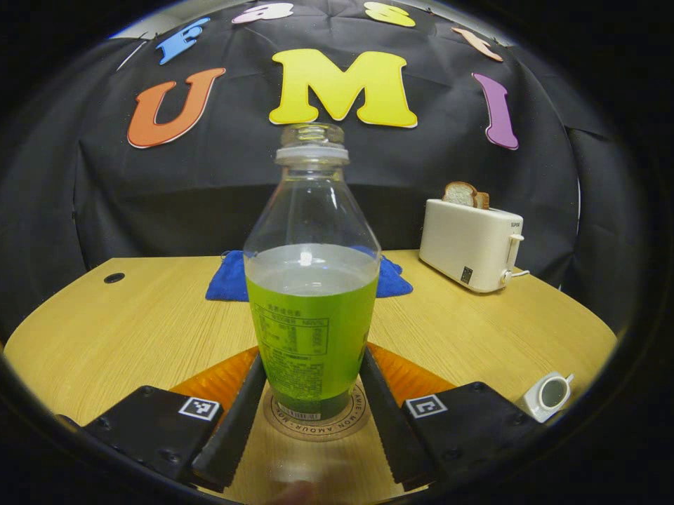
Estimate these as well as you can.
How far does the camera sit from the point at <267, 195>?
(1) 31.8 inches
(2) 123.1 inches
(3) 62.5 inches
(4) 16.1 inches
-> 4
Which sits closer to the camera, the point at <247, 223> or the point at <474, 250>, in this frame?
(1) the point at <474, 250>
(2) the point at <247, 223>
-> 1
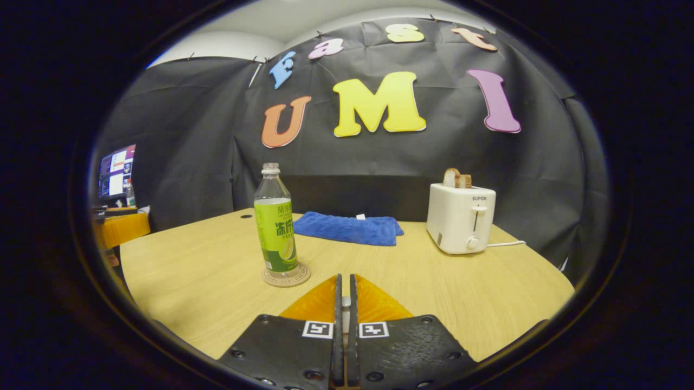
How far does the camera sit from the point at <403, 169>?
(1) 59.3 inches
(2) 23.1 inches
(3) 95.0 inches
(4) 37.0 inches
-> 2
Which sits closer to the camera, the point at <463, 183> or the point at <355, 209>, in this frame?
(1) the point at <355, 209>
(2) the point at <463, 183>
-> 2
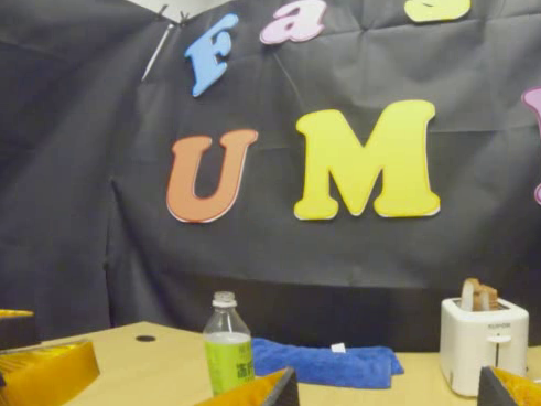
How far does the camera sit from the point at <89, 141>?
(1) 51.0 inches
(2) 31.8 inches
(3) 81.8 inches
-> 1
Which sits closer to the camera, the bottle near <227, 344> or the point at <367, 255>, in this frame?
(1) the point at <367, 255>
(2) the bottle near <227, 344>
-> 2
